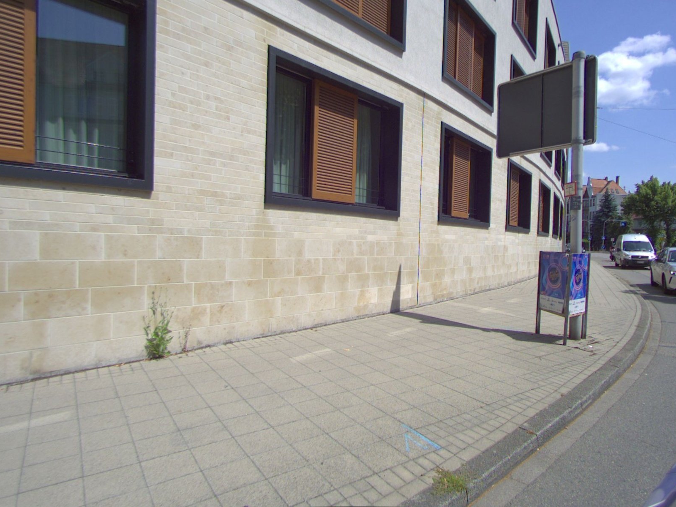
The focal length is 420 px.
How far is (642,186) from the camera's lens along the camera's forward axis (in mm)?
64289

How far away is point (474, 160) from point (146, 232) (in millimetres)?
9513

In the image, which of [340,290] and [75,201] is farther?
[340,290]

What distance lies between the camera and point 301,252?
6.23 metres

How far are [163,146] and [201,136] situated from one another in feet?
1.64

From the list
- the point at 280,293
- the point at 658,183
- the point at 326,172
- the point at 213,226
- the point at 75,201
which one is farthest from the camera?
the point at 658,183

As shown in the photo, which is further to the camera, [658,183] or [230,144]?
[658,183]

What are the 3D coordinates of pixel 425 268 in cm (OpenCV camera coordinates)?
(182, 29, 860)

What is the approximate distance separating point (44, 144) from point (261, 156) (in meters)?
2.35

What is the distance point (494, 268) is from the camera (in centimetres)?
1163

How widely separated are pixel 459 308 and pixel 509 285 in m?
4.95

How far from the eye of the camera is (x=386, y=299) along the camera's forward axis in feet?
25.3

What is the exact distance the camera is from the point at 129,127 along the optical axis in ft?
15.9

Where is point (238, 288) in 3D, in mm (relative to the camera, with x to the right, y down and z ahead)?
(-1292, 435, 5532)

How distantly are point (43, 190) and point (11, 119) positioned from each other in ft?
2.22

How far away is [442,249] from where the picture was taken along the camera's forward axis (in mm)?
9180

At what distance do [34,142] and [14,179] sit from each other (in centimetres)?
48

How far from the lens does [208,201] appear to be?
205 inches

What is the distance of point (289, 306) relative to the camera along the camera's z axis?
6140 mm

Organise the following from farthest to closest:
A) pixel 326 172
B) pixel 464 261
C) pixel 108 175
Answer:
pixel 464 261
pixel 326 172
pixel 108 175

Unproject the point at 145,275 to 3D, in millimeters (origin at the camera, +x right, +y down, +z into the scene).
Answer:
(-2120, 237, 4752)

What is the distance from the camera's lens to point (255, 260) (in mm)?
5687

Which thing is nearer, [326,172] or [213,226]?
[213,226]
